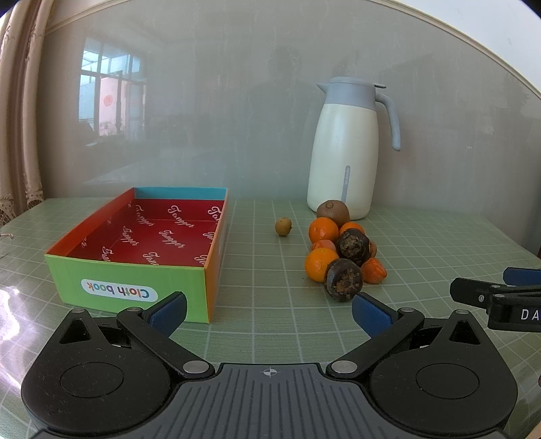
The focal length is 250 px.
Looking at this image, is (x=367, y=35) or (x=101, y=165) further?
(x=101, y=165)

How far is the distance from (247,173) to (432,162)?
0.47m

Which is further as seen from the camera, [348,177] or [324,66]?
[324,66]

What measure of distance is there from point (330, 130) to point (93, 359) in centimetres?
44.0

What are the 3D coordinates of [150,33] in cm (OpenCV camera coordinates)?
(-27.4, -45.9, 39.3)

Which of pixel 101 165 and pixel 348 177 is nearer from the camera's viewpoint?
pixel 348 177

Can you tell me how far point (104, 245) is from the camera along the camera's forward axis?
11.14 inches

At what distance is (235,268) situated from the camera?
0.942 feet

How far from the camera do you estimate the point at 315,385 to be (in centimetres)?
5.4

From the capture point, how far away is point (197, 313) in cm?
19.5

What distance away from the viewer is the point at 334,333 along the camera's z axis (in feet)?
0.66

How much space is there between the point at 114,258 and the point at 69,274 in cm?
10.6

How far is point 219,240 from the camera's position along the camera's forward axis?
0.26 metres

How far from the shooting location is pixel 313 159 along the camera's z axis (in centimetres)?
45.1

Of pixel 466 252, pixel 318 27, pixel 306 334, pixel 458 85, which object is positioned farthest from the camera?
pixel 458 85

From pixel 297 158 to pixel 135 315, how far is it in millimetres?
497

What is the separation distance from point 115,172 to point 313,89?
1.622 ft

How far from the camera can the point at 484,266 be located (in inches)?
12.20

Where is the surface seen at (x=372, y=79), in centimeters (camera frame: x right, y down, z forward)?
(22.9, -34.4, 45.6)

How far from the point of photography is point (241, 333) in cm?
19.7

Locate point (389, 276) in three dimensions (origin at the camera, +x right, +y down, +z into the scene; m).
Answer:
(0.147, 0.053, 0.285)

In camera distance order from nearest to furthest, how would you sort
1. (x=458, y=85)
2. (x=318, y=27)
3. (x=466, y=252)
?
1. (x=466, y=252)
2. (x=318, y=27)
3. (x=458, y=85)

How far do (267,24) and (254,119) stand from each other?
0.746ft
